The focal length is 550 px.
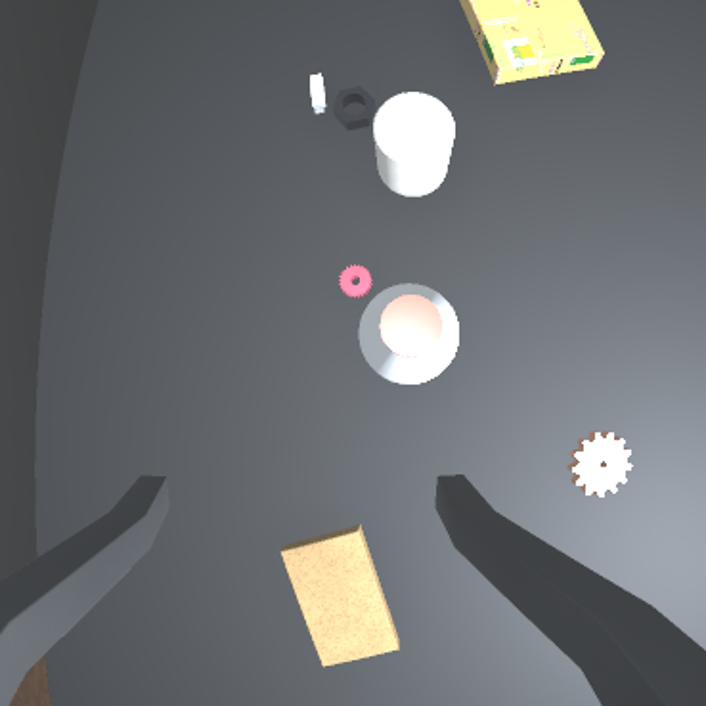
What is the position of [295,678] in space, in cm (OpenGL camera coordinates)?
(-4.6, -29.2, -43.7)

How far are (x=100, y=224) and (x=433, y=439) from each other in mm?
352

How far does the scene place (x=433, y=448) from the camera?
43.6 centimetres

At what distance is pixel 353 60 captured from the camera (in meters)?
0.452

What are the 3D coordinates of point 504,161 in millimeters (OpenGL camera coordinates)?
(130, 160, -438)

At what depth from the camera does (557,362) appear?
430mm

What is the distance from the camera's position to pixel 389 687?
430mm

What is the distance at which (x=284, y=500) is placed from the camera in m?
0.444

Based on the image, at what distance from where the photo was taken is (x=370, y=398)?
1.447 feet

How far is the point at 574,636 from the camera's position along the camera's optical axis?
9.2cm

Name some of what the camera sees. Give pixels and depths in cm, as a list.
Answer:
- nut (354,98): 44.3 cm
- cylinder (414,142): 37.0 cm
- bottle (408,333): 26.4 cm
- plug (318,92): 44.7 cm
- gear (351,276): 43.4 cm
- box (341,595): 41.7 cm

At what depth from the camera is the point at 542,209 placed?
434mm

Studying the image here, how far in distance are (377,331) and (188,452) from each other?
0.787ft
